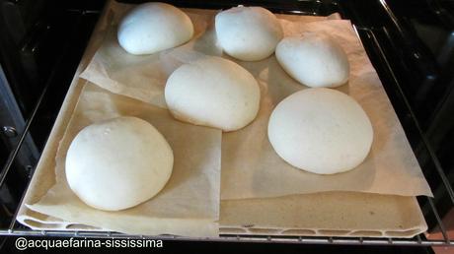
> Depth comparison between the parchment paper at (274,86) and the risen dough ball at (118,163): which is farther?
parchment paper
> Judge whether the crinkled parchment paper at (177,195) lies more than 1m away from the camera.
No.
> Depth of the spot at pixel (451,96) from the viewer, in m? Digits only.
0.700
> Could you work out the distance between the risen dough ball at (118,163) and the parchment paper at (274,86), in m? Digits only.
0.252
